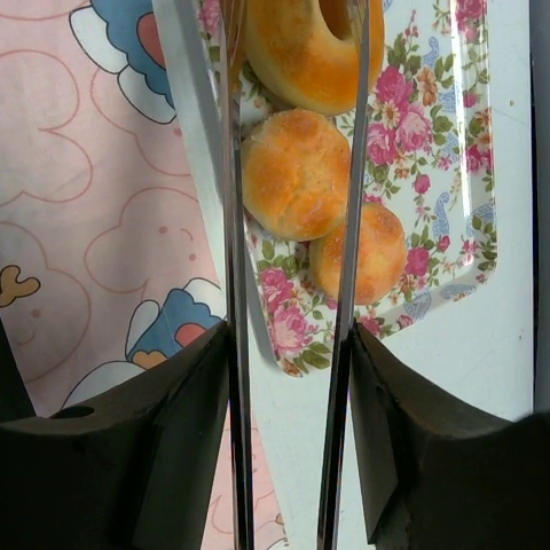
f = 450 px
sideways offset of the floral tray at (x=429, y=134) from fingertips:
Right 0.091 metres.
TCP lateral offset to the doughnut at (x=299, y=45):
Right 0.001 metres.
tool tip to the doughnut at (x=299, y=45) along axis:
0.141 metres.
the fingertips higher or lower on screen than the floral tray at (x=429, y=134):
Lower.
